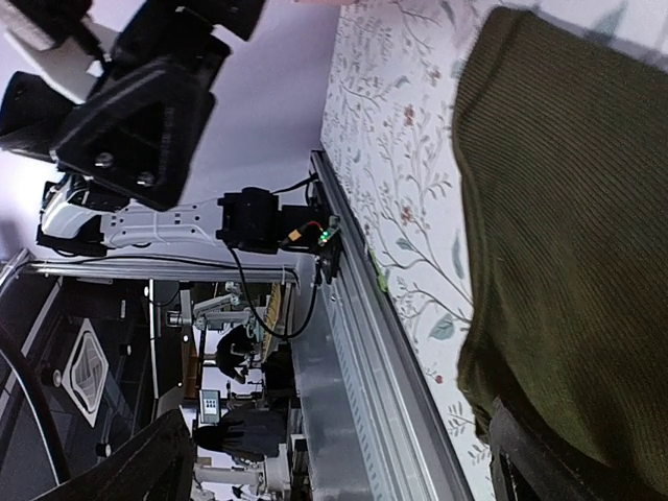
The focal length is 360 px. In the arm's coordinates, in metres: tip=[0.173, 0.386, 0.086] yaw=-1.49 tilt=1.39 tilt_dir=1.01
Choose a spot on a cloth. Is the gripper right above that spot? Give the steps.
Cloth: pixel (559, 119)
Spot straight below the gripper: (544, 391)
Error right in the image ≈ 0.024 m
Error up in the image ≈ 0.097 m
Image right, in the arm's axes = (cos(yaw), sin(yaw)) = (cos(-1.49), sin(-1.49)) = (0.081, -0.997)
Image up, in the arm's axes = (-sin(yaw), cos(yaw)) = (0.997, 0.081)
Move = error right × image right + error up × image up = 0.024 × (0.081, -0.997) + 0.097 × (0.997, 0.081) = (0.099, -0.016) m
Target = tip + move = (0.173, 0.386) + (0.099, -0.016) = (0.272, 0.370) m
Distance to move = √(0.099² + (-0.016)²) = 0.100 m
Lined up (within 0.02 m)? 0.100 ≥ 0.02, so no
